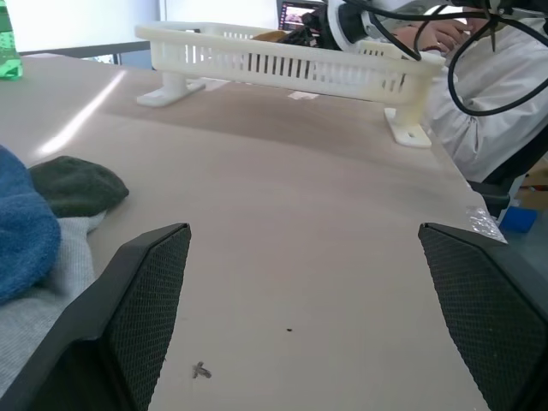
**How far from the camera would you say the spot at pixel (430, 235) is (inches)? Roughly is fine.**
4 in

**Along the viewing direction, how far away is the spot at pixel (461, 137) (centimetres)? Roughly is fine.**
75 cm

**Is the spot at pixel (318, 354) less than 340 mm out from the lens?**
yes

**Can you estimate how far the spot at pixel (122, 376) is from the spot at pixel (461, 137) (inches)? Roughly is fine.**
33 in

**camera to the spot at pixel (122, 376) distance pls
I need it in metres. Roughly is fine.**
0.06 m

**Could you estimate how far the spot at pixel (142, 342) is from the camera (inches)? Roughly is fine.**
3 in

